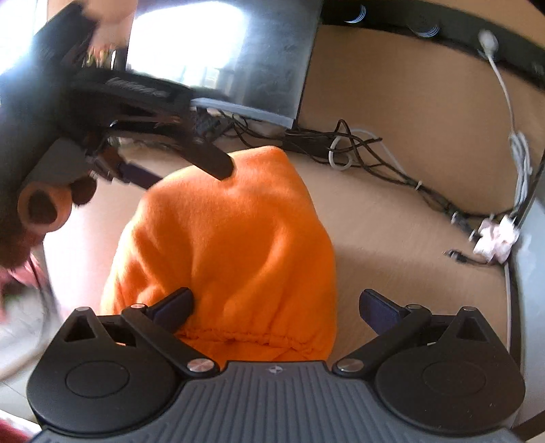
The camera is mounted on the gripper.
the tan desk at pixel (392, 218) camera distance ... 0.351 m.
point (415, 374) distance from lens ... 0.048 m.
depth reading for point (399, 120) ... 0.411 m.
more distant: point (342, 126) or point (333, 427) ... Point (342, 126).
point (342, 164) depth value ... 0.470 m.
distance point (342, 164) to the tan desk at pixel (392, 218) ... 0.169 m.
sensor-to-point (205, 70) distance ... 0.420 m.
